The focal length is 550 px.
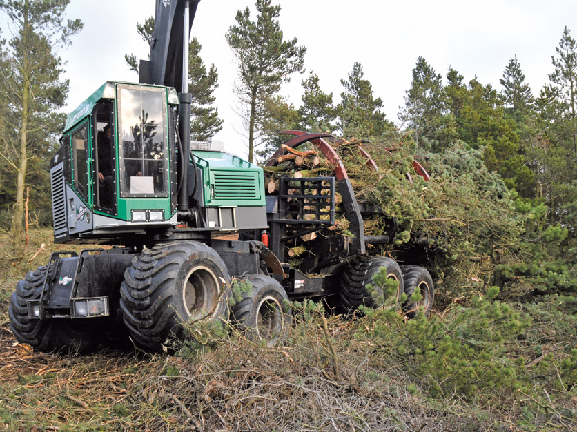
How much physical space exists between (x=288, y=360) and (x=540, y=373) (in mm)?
2807

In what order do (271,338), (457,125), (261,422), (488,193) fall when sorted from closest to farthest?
(261,422), (271,338), (488,193), (457,125)

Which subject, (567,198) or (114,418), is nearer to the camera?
(114,418)

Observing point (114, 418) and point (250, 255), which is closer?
point (114, 418)

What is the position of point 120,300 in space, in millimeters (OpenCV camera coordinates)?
(-1683, 844, 5545)

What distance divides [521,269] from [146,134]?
6.52 m

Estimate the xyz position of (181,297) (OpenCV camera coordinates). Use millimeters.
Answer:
(-1058, 810, 5456)

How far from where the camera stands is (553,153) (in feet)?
68.1

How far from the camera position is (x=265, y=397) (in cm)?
414

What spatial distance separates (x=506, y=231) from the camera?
32.7 feet

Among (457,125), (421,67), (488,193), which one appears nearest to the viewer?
(488,193)

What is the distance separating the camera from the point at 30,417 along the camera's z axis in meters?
4.49

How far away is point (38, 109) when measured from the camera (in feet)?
68.4

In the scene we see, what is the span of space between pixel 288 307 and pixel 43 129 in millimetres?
18711

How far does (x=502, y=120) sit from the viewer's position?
2382 centimetres

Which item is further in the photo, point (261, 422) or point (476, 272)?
point (476, 272)

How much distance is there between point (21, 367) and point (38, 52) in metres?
16.6

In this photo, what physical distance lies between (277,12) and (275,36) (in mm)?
1357

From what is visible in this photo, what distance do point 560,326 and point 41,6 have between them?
814 inches

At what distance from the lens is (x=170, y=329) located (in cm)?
533

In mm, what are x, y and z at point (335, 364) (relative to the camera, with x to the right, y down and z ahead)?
(384, 1209, 4493)

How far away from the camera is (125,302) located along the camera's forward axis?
212 inches

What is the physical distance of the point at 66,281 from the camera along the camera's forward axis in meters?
6.01
